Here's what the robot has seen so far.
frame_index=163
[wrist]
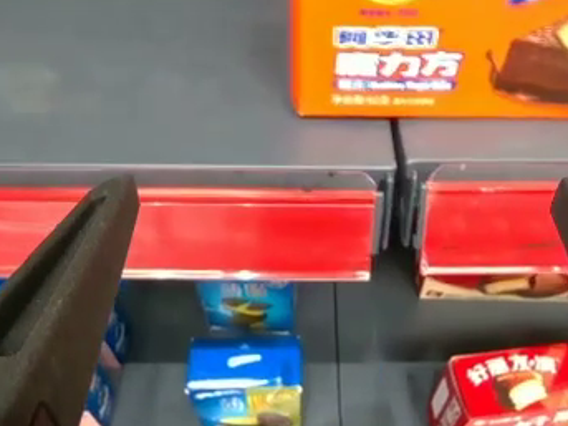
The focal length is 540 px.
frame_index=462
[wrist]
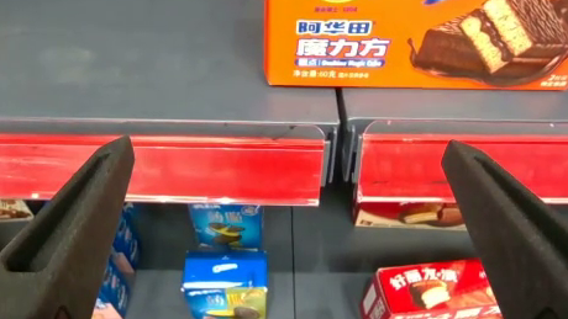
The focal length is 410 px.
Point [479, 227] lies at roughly 11cm from the camera.
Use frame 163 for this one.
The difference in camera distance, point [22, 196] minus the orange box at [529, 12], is 3cm.
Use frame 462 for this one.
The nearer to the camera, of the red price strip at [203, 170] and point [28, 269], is point [28, 269].
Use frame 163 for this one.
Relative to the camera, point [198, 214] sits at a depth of 22cm.
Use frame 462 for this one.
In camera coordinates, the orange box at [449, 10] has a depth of 20cm.
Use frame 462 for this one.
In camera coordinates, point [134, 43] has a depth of 26cm.
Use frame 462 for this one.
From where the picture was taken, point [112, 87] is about 24cm away.
